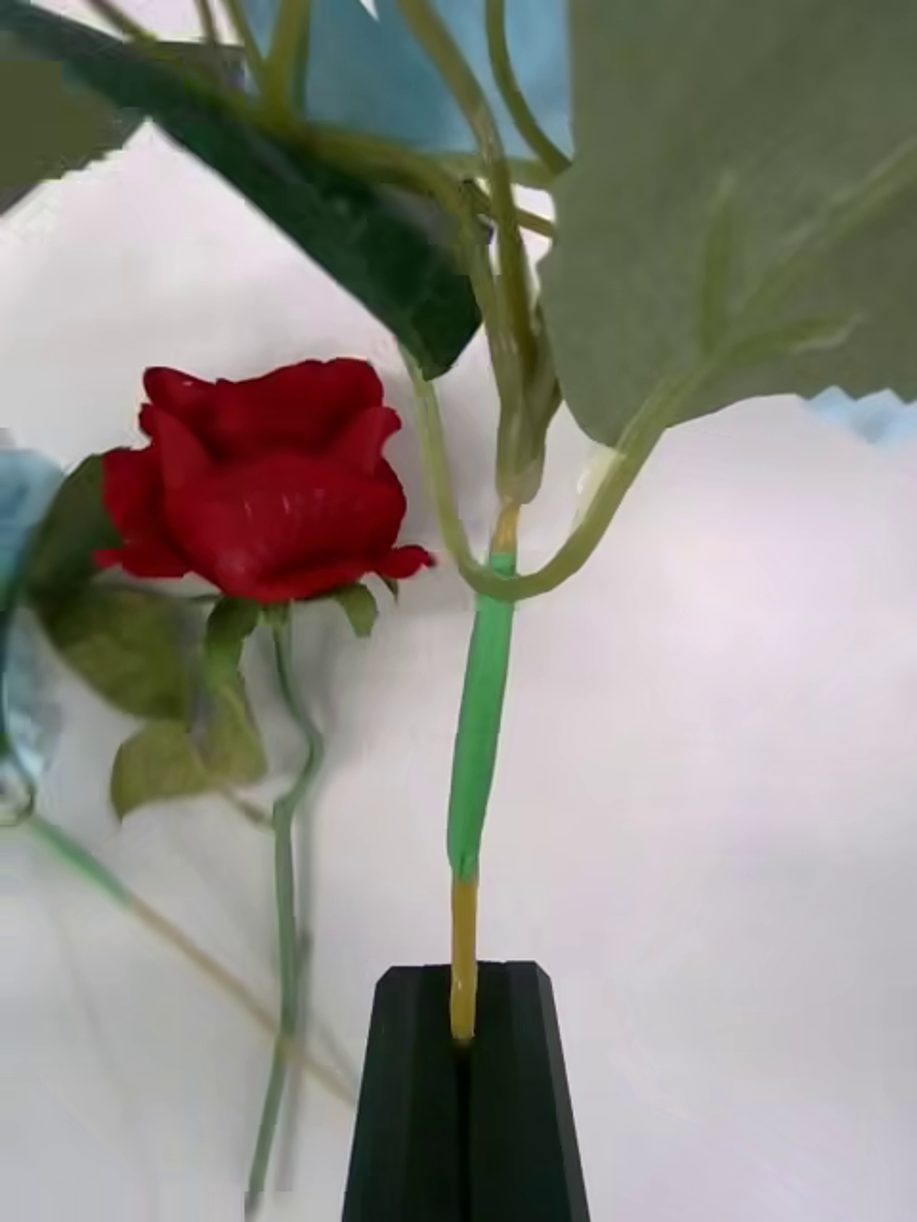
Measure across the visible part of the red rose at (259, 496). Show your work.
Real span ~ 5.7 cm
Edge pixels: (254, 379), (265, 602)
Span in pixels = sqrt((265 - 254)**2 + (602 - 379)**2) = 223 px
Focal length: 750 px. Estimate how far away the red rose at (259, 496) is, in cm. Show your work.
Distance = focal length * real span / span in pixels = 750 * 5.7 / 223 = 19.2 cm
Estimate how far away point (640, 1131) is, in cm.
25.7
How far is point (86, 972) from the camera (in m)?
0.292
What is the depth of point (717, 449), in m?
0.213
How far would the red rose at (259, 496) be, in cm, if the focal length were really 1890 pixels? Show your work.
Distance = focal length * real span / span in pixels = 1890 * 5.7 / 223 = 48.3 cm
